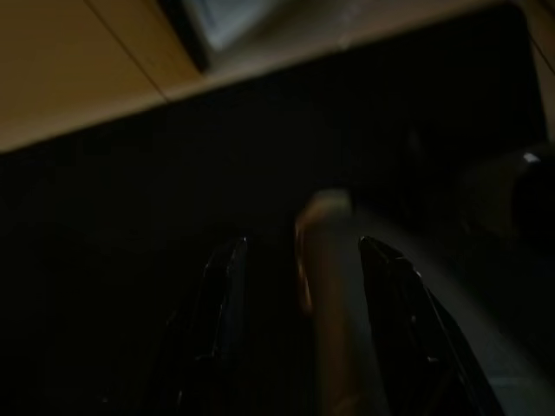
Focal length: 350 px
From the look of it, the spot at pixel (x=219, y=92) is 56 cm from the camera.
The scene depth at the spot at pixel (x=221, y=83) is 56 cm.
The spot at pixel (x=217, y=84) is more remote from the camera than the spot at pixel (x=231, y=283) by 48 cm.
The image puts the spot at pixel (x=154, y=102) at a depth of 56 cm.
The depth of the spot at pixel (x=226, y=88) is 56 cm.
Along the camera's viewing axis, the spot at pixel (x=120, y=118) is 56 cm out.
